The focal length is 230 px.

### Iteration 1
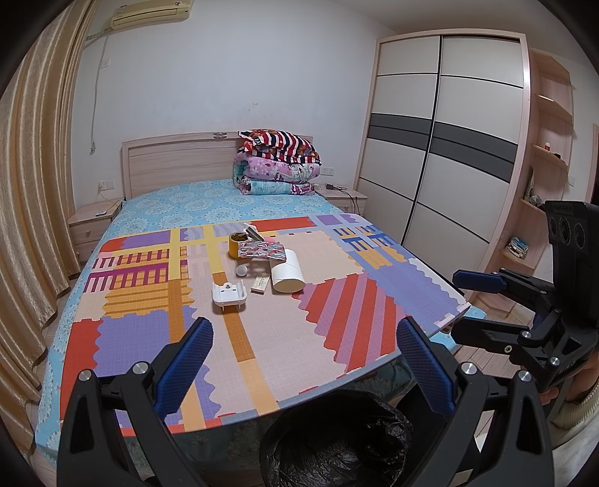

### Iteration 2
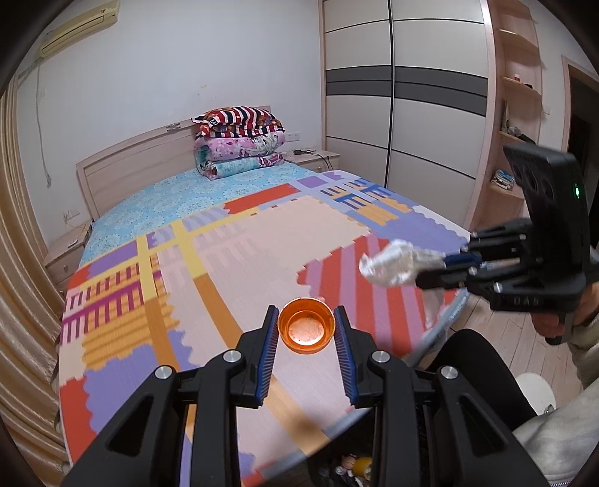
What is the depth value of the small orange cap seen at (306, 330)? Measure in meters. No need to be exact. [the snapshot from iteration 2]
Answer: 0.1 metres
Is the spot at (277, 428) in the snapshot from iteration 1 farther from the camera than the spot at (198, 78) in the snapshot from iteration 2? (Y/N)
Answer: N
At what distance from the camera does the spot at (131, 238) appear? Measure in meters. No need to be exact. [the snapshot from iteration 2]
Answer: 0.9 metres
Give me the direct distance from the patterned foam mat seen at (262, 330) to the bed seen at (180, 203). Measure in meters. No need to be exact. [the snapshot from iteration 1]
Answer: 1.5 metres
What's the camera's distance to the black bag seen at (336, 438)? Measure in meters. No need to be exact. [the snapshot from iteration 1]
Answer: 0.4 metres
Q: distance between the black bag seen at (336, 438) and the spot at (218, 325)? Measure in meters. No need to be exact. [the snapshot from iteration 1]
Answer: 0.4 metres
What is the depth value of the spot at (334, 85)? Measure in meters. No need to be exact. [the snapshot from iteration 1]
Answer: 1.8 metres
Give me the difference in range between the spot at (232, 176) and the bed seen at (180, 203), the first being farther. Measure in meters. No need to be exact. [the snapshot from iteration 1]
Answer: 0.5 metres
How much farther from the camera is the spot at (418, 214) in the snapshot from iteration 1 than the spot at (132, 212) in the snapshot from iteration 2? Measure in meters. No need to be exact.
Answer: 0.7 metres
